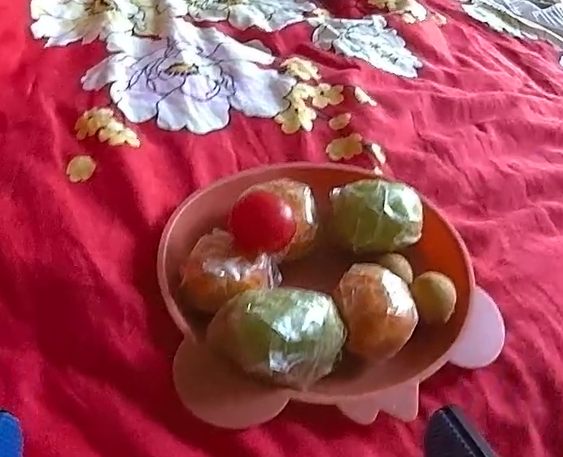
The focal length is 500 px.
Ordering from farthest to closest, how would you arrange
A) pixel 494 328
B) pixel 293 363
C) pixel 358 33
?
pixel 358 33
pixel 494 328
pixel 293 363

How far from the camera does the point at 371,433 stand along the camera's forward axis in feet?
0.634

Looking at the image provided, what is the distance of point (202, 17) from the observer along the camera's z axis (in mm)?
433

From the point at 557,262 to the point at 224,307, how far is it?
0.212 metres

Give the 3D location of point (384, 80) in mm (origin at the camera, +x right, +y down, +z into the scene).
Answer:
(84, -119, 387)

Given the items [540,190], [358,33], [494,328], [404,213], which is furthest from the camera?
[358,33]

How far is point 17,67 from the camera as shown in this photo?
33.5 centimetres

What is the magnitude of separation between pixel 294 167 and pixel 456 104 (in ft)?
0.586

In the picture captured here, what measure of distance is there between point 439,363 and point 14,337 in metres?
0.188

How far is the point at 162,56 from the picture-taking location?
1.185 ft

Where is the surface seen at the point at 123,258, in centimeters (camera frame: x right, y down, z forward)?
(-7.2, 1.3, 22.0)

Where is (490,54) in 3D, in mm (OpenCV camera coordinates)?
(237, -197, 504)

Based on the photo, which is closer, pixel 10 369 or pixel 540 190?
pixel 10 369

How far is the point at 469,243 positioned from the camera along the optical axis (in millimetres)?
282

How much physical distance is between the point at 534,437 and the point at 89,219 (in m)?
0.240

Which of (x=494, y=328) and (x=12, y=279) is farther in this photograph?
(x=494, y=328)

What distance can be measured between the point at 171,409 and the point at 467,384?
0.441 feet

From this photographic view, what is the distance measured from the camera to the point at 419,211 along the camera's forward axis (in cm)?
25.4

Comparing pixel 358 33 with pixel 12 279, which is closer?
pixel 12 279

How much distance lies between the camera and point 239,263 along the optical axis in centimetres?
21.0

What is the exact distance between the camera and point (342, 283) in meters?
0.217

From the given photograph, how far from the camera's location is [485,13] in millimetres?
605

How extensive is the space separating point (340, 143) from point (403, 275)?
0.110m
